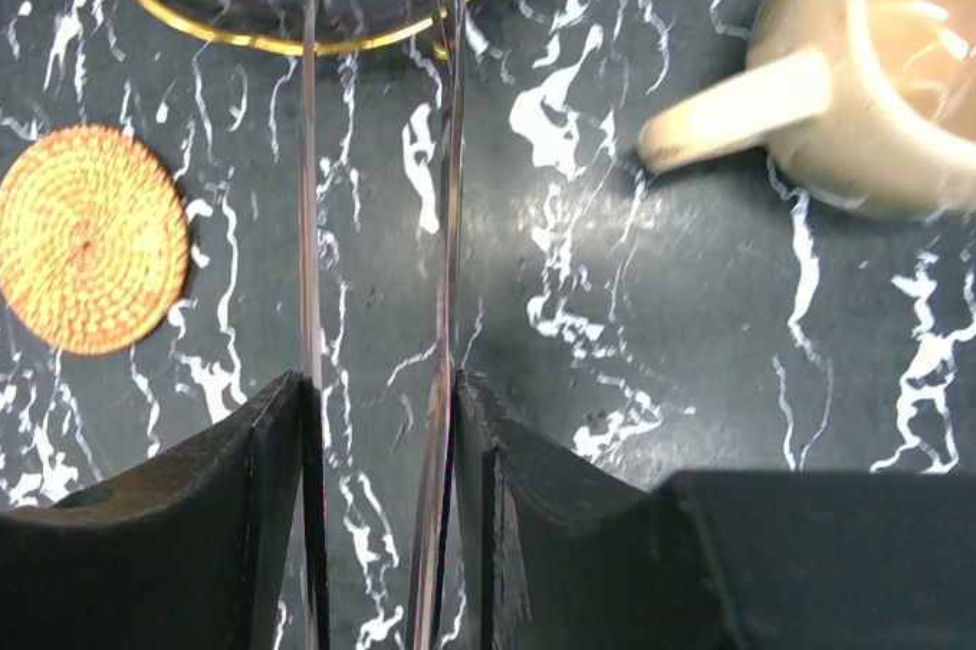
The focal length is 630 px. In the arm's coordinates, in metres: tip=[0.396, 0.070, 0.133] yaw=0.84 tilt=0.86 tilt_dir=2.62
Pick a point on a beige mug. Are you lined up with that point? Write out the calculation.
Beige mug: pixel (920, 75)
Going straight down, the gripper lands at: (454, 343)
Offset right in the image ≈ 0.163 m
Offset up in the image ≈ 0.094 m
Image right, in the arm's axes = (cos(yaw), sin(yaw)) = (cos(0.84), sin(0.84)) = (0.667, 0.745)
Image up, in the arm's axes = (-sin(yaw), cos(yaw)) = (-0.745, 0.667)
Move = offset right · image right + offset up · image up = 0.163 · (0.667, 0.745) + 0.094 · (-0.745, 0.667) = (0.039, 0.184) m
Goal = tip + move = (0.396, 0.070) + (0.039, 0.184) = (0.435, 0.254) m
Distance to move = √(0.039² + 0.184²) = 0.188 m
Lined up (within 0.02 m)? 0.188 ≥ 0.02, so no
